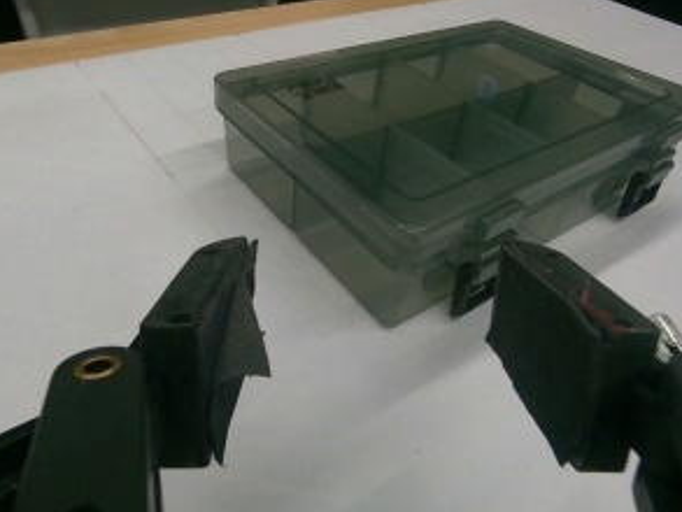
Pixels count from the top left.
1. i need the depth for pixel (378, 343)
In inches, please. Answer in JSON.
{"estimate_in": 7.1}
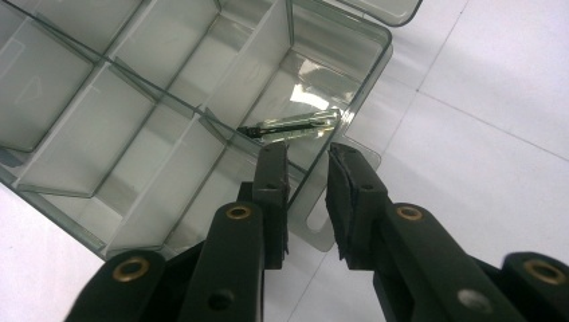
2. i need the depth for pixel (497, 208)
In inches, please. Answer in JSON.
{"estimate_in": 5.2}
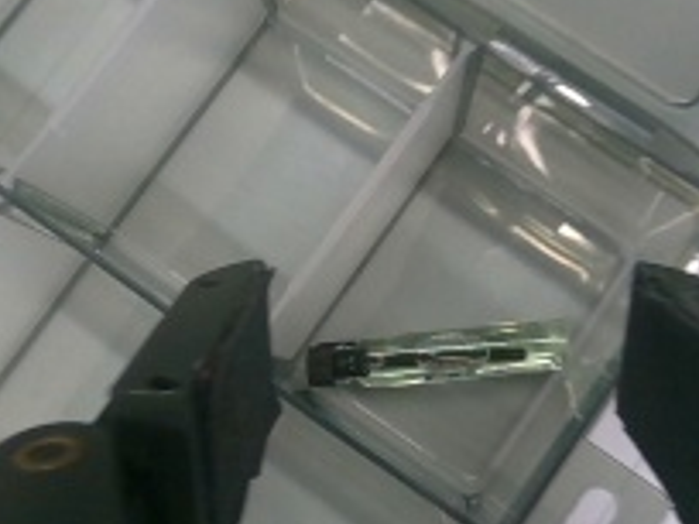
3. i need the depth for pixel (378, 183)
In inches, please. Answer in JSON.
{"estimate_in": 4.7}
